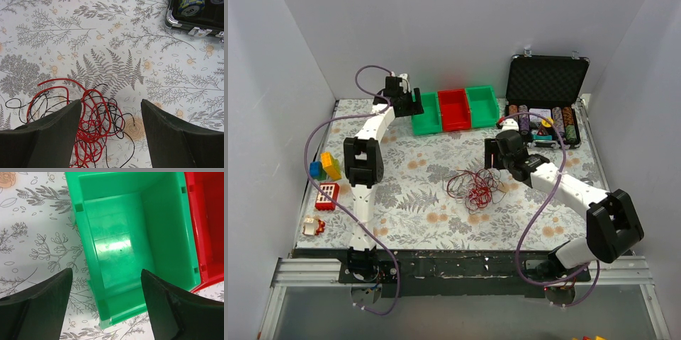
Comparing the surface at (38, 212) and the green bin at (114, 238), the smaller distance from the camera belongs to the surface at (38, 212).
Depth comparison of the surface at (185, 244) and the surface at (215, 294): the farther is the surface at (215, 294).
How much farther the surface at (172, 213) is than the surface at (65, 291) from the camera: 1.8in.
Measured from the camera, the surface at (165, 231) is 7.5in away.
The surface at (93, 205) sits 8.1in from the camera.
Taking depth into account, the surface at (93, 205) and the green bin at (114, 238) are 2.2in apart.
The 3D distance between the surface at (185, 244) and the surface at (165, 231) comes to 1.3in.
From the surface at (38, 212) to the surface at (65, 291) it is 4.7in.
